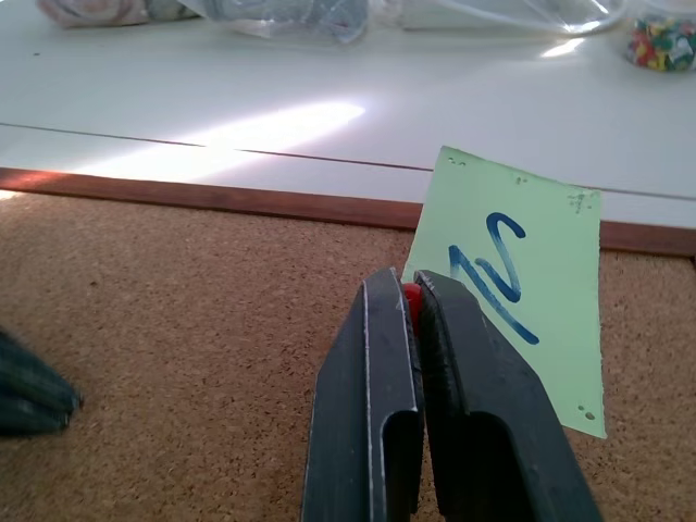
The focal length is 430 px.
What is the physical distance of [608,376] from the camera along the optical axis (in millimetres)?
138

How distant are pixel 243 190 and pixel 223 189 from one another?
1.1 centimetres

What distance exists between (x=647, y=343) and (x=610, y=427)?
0.124ft

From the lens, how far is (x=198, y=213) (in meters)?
0.218

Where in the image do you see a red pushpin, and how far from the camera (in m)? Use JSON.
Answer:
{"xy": [412, 295], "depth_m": 0.089}

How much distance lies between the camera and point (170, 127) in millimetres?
298

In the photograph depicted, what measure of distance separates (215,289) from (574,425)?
139mm

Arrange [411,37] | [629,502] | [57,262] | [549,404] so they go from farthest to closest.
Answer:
[411,37] > [57,262] > [629,502] > [549,404]

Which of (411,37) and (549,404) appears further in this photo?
(411,37)

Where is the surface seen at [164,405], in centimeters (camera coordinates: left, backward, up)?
(6.1, -14.5, -5.0)

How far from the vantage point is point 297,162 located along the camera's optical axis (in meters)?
0.255

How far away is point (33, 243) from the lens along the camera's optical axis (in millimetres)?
213

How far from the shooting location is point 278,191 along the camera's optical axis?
0.722 feet

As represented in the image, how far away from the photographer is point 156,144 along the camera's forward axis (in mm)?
285

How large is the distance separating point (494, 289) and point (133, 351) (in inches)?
5.21

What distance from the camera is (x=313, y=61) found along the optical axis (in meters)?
0.358

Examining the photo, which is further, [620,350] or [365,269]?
[365,269]

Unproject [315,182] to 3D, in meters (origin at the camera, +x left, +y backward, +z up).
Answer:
(0.015, -0.240, 0.043)
